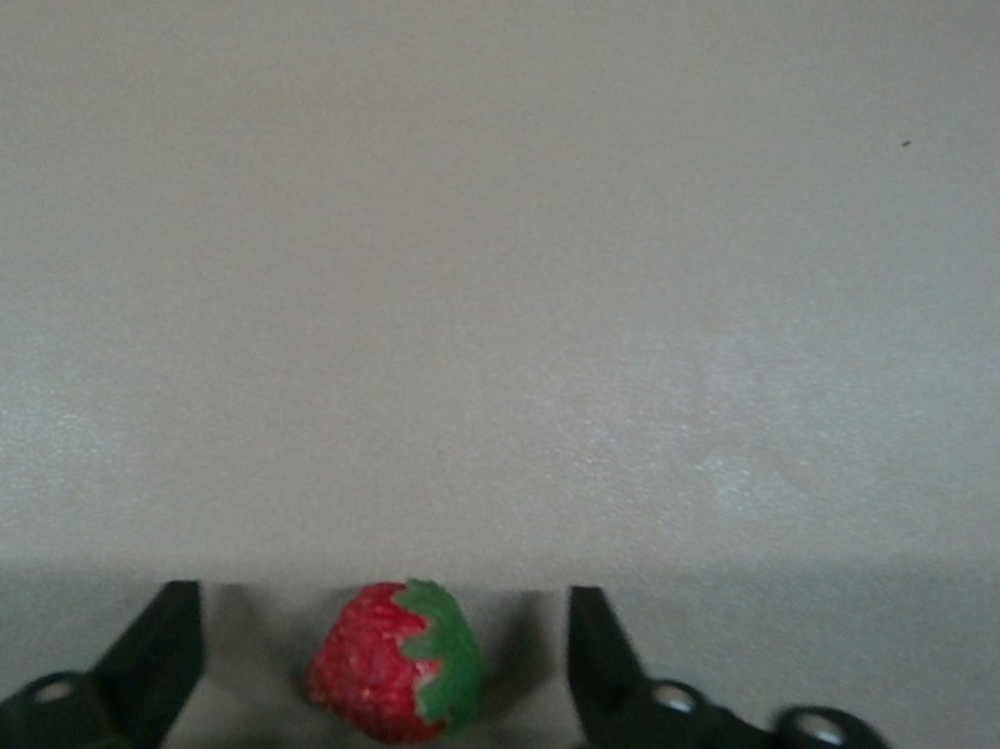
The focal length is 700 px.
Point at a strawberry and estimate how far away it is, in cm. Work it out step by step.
Position in the image: (393, 670)
Edge pixels: (338, 619), (476, 707)
Size in the image = sqrt((476 - 338)^2 + (707 - 619)^2) = 164 px
True size: about 3.2 cm
Distance from the camera = focal length * true size / size in the image = 700 * 3.2 / 164 = 13.7 cm
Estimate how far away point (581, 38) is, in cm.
19.3
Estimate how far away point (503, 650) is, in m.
0.16
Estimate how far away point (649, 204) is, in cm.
18.3
